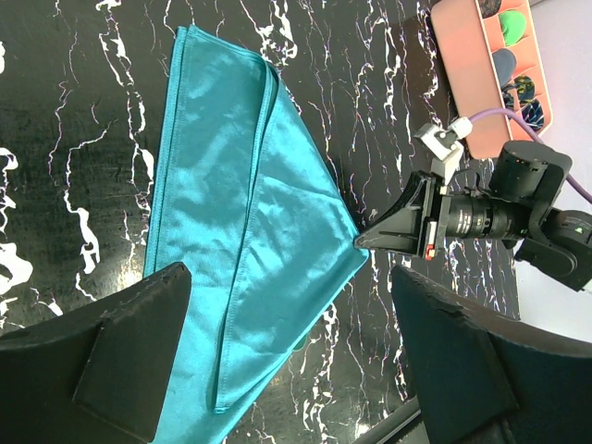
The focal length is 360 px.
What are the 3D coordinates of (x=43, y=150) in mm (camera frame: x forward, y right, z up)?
(272, -194, 57)

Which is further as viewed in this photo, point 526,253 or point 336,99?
point 336,99

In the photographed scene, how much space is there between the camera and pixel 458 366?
0.090 m

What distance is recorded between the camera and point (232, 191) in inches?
14.56

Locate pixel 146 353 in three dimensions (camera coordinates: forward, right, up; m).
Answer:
(0.103, -0.043, -0.037)

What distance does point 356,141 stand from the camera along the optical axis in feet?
1.615

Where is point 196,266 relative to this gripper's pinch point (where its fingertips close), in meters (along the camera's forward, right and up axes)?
(0.193, -0.094, -0.020)

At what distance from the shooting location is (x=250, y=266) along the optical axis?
0.378 metres

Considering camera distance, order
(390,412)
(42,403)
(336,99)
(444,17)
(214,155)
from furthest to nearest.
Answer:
(444,17), (390,412), (336,99), (214,155), (42,403)

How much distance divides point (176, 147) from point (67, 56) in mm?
107

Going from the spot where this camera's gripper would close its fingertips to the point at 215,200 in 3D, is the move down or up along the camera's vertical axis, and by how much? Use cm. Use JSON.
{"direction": "up", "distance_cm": 4.4}

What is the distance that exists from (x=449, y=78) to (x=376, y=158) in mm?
262

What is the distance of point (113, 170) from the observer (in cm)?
30.2

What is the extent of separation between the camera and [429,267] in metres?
0.587

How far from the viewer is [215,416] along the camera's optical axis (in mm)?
344

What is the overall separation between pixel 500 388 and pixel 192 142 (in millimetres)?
328

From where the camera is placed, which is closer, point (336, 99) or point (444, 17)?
point (336, 99)

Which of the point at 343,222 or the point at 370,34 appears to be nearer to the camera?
the point at 343,222

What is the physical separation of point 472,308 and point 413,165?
1.666ft

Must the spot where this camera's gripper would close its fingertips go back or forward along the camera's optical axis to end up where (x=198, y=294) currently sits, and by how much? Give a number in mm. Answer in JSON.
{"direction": "forward", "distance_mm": 193}

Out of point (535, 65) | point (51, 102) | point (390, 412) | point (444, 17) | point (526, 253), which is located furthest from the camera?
point (535, 65)

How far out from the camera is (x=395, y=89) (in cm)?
55.3

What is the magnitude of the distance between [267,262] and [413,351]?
27.8cm

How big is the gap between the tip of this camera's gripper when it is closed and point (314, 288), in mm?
284

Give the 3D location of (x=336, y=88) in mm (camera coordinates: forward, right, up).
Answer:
(474, 51, 180)

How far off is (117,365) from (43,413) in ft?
0.078

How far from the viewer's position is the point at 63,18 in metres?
0.285
